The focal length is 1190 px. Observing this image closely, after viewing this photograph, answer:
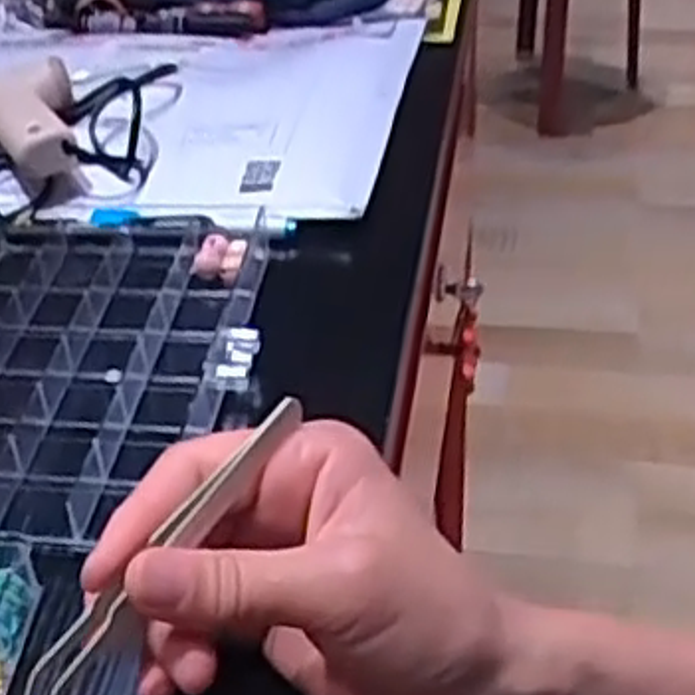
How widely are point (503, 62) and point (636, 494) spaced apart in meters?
0.95

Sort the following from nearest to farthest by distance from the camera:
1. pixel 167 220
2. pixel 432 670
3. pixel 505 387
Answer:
pixel 432 670 < pixel 167 220 < pixel 505 387

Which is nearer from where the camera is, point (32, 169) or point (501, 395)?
point (32, 169)

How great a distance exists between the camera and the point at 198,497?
0.33 metres

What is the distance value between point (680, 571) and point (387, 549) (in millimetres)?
1107

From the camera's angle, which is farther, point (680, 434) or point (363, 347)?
point (680, 434)

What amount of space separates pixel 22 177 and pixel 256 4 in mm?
216

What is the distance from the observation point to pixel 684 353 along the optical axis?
1634 millimetres

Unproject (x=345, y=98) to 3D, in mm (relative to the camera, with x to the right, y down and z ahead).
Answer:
(-3, -138, 686)

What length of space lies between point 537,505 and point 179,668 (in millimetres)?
1161

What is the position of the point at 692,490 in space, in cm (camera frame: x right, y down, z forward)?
(40.4, 17.1, 145.6)

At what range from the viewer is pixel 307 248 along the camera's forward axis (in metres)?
0.58

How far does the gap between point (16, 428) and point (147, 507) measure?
0.17m

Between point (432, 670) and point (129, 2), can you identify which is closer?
point (432, 670)

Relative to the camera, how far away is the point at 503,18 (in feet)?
7.08

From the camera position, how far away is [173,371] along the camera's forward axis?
19.48 inches

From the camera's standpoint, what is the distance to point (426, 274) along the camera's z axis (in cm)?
61.5

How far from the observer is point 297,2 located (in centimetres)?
75.2

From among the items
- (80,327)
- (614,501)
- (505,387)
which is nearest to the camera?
(80,327)

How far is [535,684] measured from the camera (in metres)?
0.34

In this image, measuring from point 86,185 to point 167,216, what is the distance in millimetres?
70

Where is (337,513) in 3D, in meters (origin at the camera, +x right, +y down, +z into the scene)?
(-0.003, 0.047, 0.336)

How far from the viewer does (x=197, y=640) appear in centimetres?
32.2
